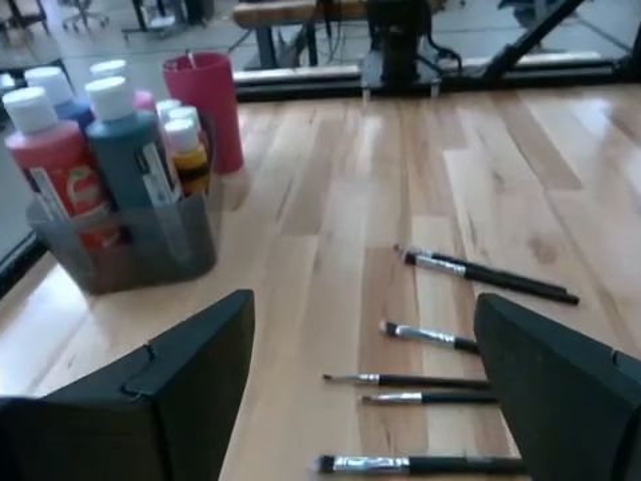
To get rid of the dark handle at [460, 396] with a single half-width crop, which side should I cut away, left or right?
right
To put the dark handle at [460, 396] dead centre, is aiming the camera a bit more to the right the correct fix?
yes
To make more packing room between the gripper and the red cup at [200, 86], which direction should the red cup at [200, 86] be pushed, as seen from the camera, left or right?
left
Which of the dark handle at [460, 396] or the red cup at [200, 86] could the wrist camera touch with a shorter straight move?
the dark handle
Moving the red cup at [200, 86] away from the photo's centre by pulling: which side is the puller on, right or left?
left
